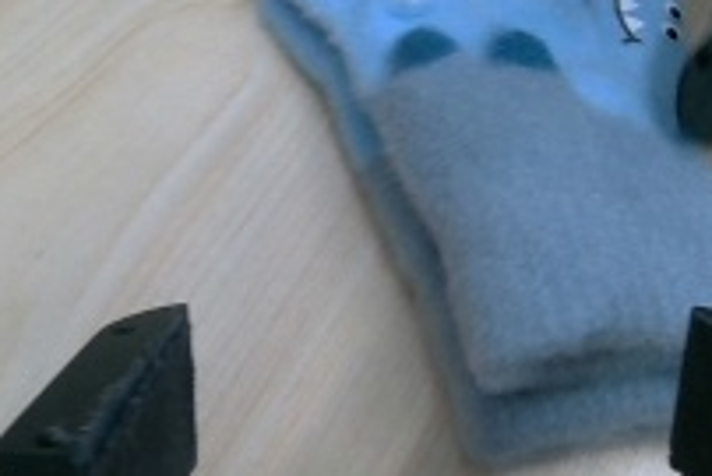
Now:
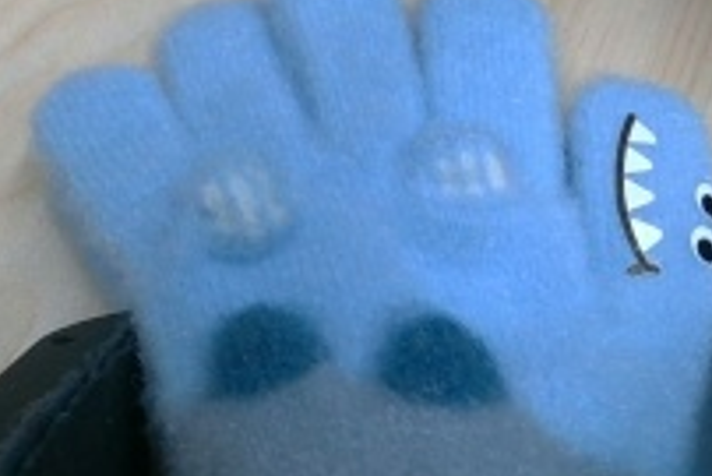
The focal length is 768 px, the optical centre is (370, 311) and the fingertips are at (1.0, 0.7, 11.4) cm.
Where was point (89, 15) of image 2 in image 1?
out of view
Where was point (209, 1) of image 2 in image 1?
out of view
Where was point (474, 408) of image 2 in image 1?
[542, 70]
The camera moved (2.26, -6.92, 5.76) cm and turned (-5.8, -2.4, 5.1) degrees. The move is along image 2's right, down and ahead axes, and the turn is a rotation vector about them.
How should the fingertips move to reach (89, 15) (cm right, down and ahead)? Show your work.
Match in image 1: out of view, so can't triangulate
Estimated depth ≈ 12.5 cm
Right of the camera = (x - centre x) * depth / focal length = (89 - 370) * 12.5 / 768 = -4.6 cm
Down from the camera = (y - centre y) * depth / focal length = (15 - 311) * 12.5 / 768 = -4.8 cm
From the fingertips = (right, down, depth) - fingertips = (-4.6, -4.8, 12.5) - (1.0, 0.7, 11.4) = (-5.6, -5.5, 1.1) cm
Between the fingers? no
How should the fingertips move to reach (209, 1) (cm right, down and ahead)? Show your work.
Match in image 1: out of view, so can't triangulate
Estimated depth ≈ 12.7 cm
Right of the camera = (x - centre x) * depth / focal length = (209 - 370) * 12.7 / 768 = -2.7 cm
Down from the camera = (y - centre y) * depth / focal length = (1 - 311) * 12.7 / 768 = -5.1 cm
From the fingertips = (right, down, depth) - fingertips = (-2.7, -5.1, 12.7) - (1.0, 0.7, 11.4) = (-3.7, -5.8, 1.3) cm
Between the fingers? no
